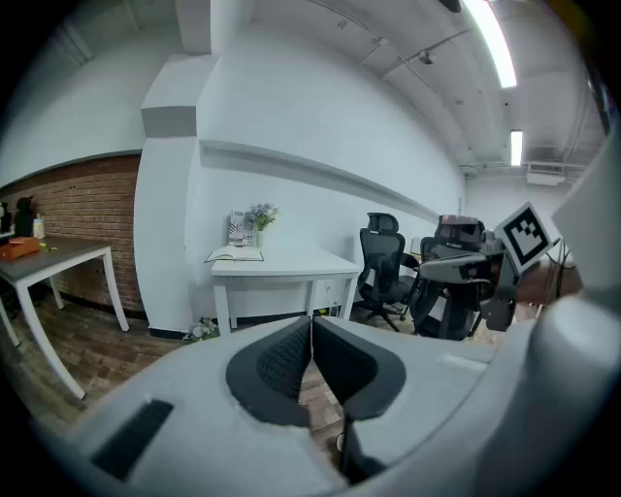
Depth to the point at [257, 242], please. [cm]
105.3 centimeters
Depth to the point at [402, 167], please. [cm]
150.5 centimeters
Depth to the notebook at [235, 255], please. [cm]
72.5 centimeters
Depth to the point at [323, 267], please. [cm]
76.6 centimeters
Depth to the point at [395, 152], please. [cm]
142.8 centimeters
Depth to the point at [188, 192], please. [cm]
74.4 centimeters
